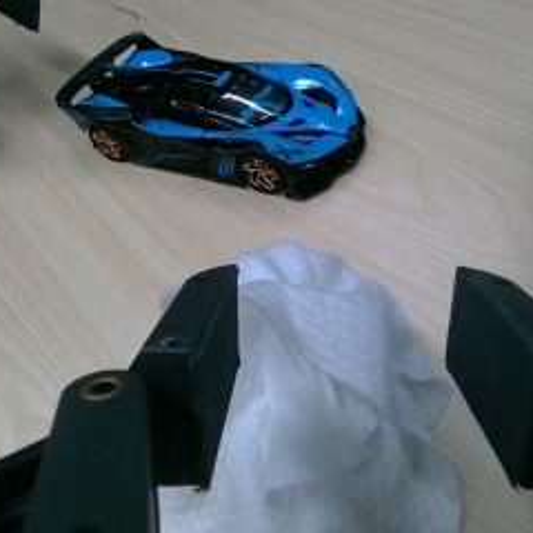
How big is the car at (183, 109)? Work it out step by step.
Physical span ≈ 15.3 cm
Edge pixels: (62, 88), (364, 142)
Apparent span = √((364 − 62)² + (142 − 88)²) = 307 px
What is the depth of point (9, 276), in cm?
20.9
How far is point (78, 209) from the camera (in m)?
0.230
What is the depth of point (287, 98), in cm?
21.9
